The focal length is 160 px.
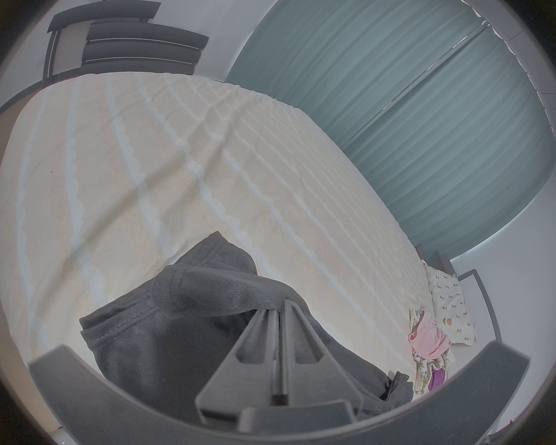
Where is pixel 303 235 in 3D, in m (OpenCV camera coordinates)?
(0.045, 0.022, 0.268)

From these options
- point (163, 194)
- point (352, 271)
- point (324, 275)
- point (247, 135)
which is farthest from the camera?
point (247, 135)

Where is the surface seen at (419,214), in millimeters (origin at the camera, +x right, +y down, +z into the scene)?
(1354, -74, 1174)

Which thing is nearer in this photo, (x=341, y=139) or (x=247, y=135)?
(x=247, y=135)

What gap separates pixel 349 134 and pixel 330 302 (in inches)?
59.03

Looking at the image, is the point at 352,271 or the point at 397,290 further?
the point at 397,290

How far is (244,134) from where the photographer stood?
13.12 inches

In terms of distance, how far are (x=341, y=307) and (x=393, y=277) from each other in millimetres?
344

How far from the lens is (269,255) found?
0.203 m

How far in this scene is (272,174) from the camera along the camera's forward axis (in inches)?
12.05

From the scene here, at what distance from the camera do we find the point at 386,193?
127.9 cm

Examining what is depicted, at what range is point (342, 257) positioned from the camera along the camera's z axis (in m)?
0.304

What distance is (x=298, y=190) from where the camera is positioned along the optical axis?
334mm

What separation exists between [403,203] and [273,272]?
5.235 ft

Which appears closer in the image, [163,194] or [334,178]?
[163,194]

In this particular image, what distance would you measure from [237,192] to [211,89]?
0.436 metres

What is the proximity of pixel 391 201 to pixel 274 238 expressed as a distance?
1531 millimetres

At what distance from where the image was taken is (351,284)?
27.6 cm

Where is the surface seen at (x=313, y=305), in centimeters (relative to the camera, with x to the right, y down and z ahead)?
(5.0, 11.7, 20.2)

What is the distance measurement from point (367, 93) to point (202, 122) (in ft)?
4.959

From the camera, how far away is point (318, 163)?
1.729 feet

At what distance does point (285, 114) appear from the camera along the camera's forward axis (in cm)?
68.2

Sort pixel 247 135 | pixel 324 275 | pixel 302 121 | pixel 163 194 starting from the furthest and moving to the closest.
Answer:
pixel 302 121 → pixel 247 135 → pixel 324 275 → pixel 163 194
